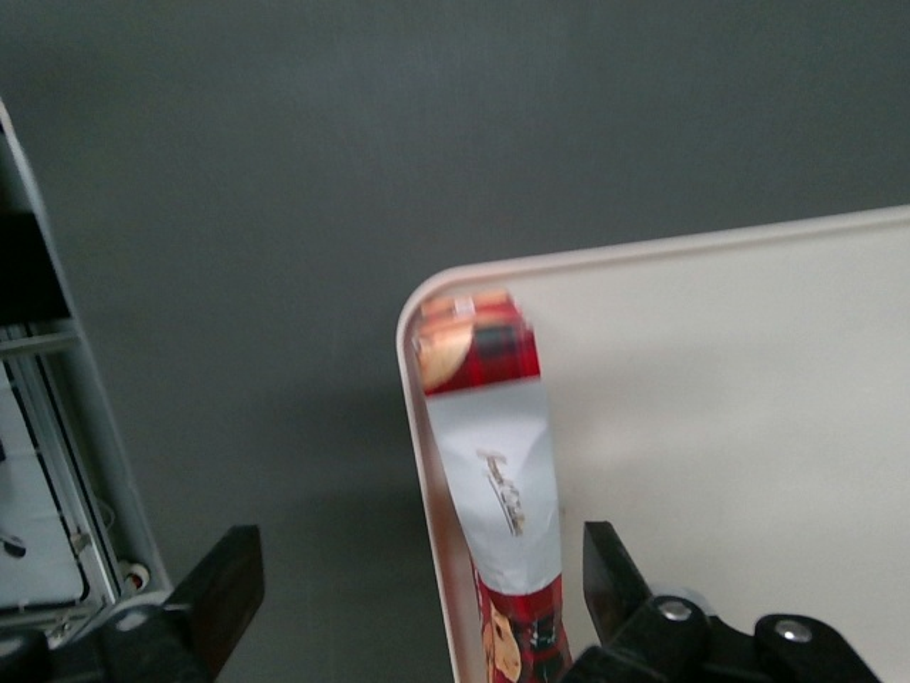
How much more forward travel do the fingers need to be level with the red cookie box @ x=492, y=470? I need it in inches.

Roughly 0.9 inches ahead of the tips.

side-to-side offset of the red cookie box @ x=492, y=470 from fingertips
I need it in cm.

2.4 centimetres right, more or less.

